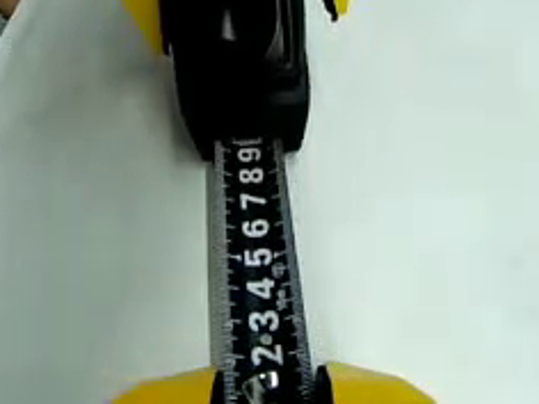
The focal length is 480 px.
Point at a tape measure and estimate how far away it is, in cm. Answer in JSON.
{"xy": [259, 329], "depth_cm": 12.0}
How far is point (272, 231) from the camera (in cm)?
14.0
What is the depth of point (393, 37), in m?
0.219
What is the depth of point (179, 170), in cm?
17.6
